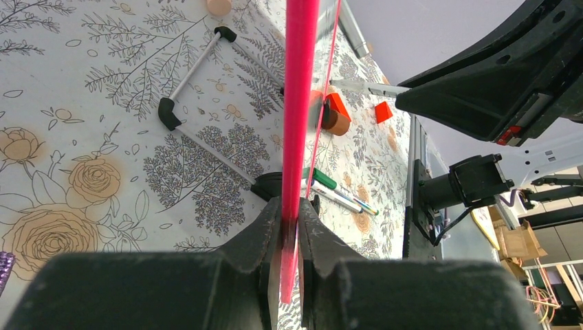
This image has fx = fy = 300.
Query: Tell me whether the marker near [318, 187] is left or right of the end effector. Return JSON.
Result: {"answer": "right"}
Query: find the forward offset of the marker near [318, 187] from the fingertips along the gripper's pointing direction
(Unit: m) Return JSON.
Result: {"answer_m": 0.116}
